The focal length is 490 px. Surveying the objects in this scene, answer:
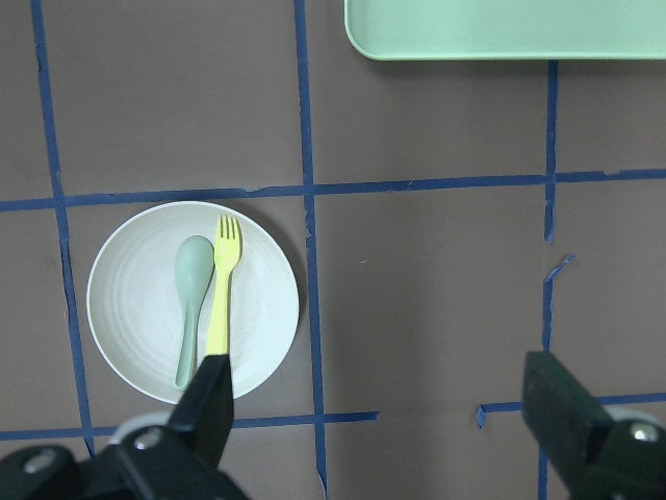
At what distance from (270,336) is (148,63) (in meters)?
0.281

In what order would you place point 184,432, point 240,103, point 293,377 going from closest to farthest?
1. point 184,432
2. point 240,103
3. point 293,377

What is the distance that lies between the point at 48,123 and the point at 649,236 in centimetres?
59.5

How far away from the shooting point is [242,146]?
46.3 cm

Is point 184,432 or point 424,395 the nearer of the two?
point 184,432

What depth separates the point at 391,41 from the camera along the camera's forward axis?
0.451 metres

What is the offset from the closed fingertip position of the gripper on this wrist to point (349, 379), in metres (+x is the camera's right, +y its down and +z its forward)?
(-0.004, 0.096, 0.342)

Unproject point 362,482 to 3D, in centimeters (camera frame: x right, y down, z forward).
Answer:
(2.2, 24.9, 51.7)

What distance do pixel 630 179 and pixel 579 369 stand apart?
0.200 metres

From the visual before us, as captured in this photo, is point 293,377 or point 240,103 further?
point 293,377

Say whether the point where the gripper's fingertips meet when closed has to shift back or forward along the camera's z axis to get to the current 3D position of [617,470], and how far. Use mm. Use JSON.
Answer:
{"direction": "back", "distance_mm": 73}

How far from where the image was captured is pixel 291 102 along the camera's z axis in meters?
0.457

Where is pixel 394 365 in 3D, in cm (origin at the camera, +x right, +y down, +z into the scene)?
(5.5, 12.0, 50.0)

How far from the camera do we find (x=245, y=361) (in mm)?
482

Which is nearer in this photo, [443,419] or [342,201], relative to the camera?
[342,201]

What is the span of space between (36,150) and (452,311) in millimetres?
429

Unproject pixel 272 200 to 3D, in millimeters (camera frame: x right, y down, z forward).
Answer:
(-67, -46, 472)

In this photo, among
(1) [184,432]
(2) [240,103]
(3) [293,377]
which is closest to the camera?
(1) [184,432]

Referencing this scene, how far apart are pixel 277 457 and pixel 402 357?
16.9 cm

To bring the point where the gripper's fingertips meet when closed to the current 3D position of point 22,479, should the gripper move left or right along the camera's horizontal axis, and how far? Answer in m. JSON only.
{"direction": "left", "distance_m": 0.069}

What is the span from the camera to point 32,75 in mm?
444

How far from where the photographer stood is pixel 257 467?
0.512 metres

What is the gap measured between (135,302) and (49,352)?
0.106m

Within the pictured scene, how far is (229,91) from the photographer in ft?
1.489

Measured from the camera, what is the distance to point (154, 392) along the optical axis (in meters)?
0.470

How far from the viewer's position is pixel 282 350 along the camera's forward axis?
47.2 centimetres

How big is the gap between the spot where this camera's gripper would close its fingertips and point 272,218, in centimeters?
33.3
